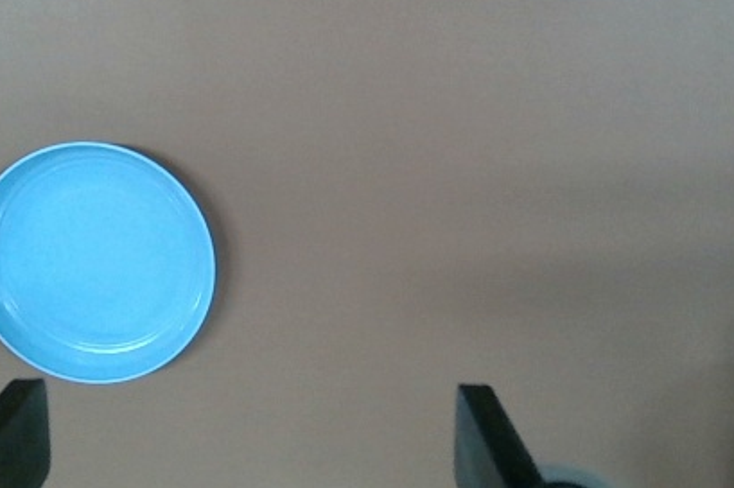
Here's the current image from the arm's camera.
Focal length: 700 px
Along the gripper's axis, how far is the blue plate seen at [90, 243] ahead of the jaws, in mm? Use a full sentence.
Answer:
The along-axis distance from the fingertips to the blue plate seen at [90, 243] works out to 397 millimeters.
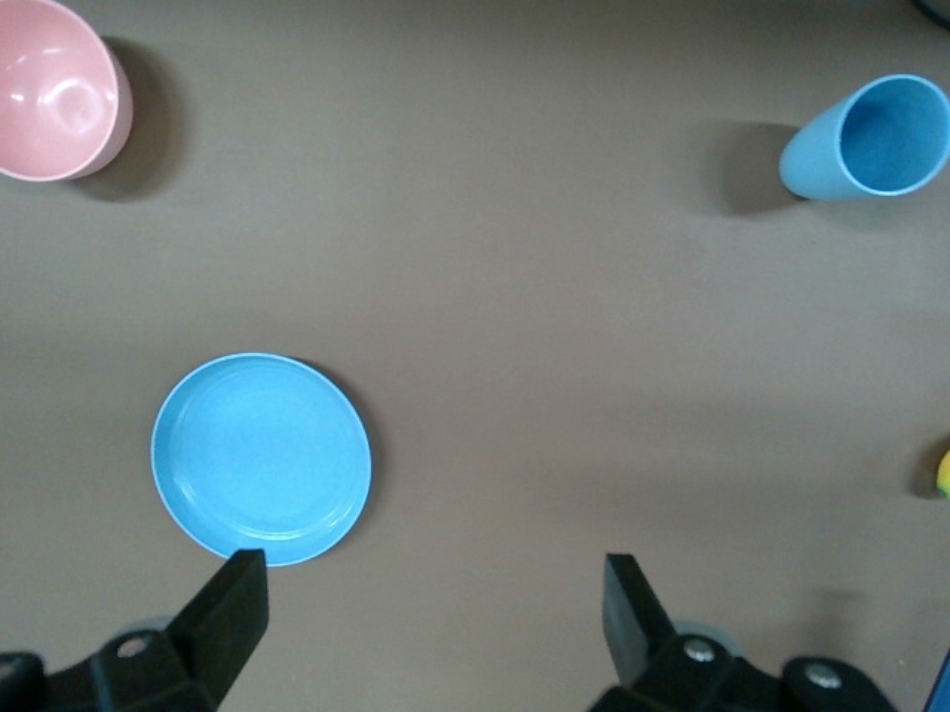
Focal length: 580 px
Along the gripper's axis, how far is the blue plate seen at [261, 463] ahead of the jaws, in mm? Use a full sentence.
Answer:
The along-axis distance from the fingertips to the blue plate seen at [261, 463] works out to 360 millimeters.
